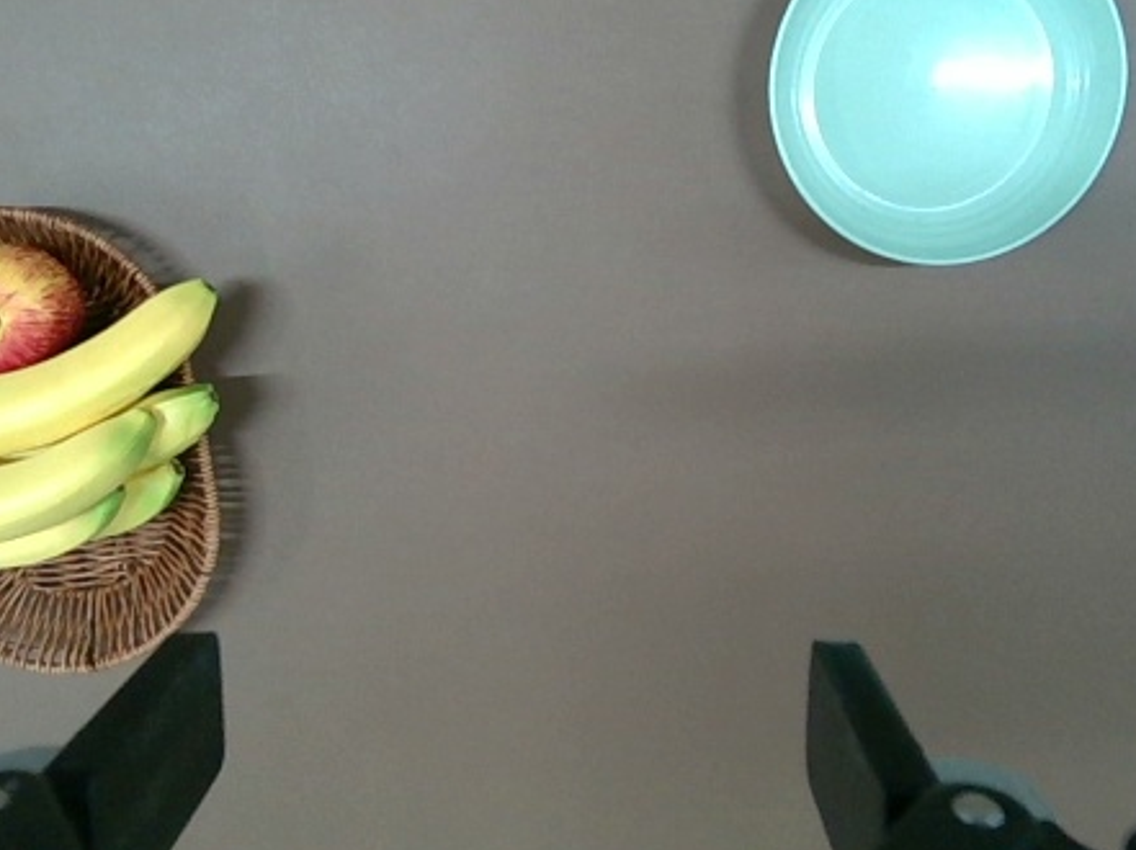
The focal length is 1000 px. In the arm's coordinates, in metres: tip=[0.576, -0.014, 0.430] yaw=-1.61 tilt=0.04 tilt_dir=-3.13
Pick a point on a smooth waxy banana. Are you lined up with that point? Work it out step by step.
Smooth waxy banana: at (24, 410)
Spot straight below the gripper: (561, 335)
Offset right in the image ≈ -0.273 m
Offset up in the image ≈ -0.019 m
Image right, in the arm's axes = (cos(yaw), sin(yaw)) = (cos(-1.61), sin(-1.61)) = (-0.039, -0.999)
Image up, in the arm's axes = (-sin(yaw), cos(yaw)) = (0.999, -0.039)
Move = offset right * image right + offset up * image up = -0.273 * (-0.039, -0.999) + (-0.019) * (0.999, -0.039) = (-0.008, 0.273) m
Target = tip + move = (0.576, -0.014) + (-0.008, 0.273) = (0.568, 0.259) m
Length of the move = sqrt((-0.008)^2 + 0.273^2) = 0.273 m
Lined up (within 0.02 m)? 0.273 >= 0.02, so no
